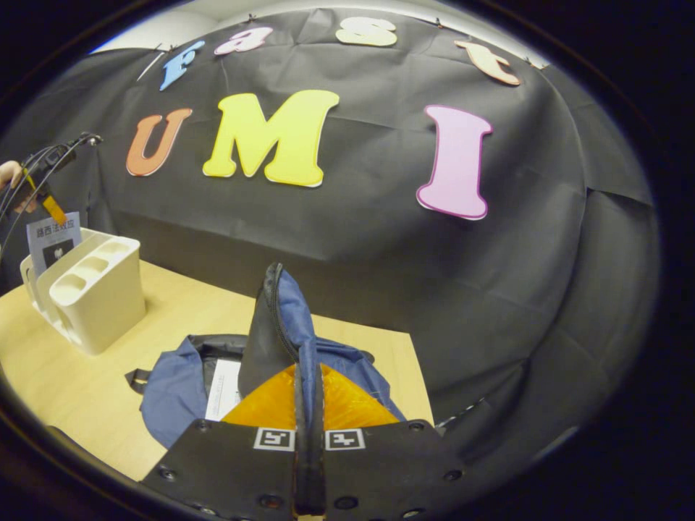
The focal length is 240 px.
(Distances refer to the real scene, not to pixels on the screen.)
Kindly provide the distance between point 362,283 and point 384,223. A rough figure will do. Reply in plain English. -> Going straight from point 362,283 to point 384,223 covers 169 mm.
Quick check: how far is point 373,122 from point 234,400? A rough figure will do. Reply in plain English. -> The distance separating point 373,122 and point 234,400 is roughly 658 mm.
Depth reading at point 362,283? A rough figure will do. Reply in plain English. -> From the viewpoint of this photo, point 362,283 is 569 mm away.
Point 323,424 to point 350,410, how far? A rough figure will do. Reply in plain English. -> The straight-line distance between point 323,424 and point 350,410 is 16 mm.
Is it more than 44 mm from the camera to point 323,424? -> Yes.
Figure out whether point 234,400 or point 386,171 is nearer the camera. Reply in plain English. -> In this photo, of point 386,171 and point 234,400, the one closer to the camera is point 234,400.
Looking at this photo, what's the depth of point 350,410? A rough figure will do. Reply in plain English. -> The scene depth at point 350,410 is 85 mm.
